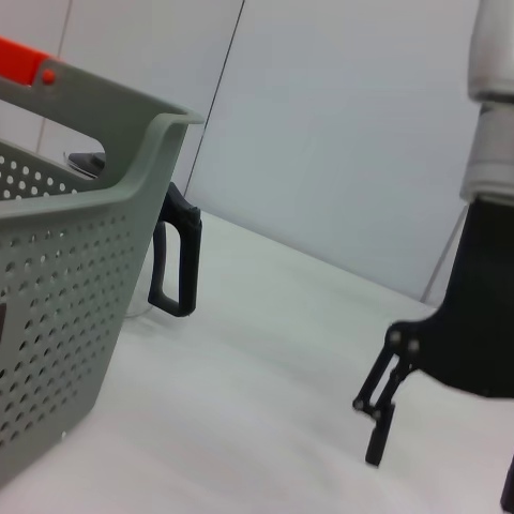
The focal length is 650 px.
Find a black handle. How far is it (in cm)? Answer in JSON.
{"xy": [179, 213], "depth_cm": 51.6}
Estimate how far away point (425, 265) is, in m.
0.906
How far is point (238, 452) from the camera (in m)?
0.421
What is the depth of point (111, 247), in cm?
32.2
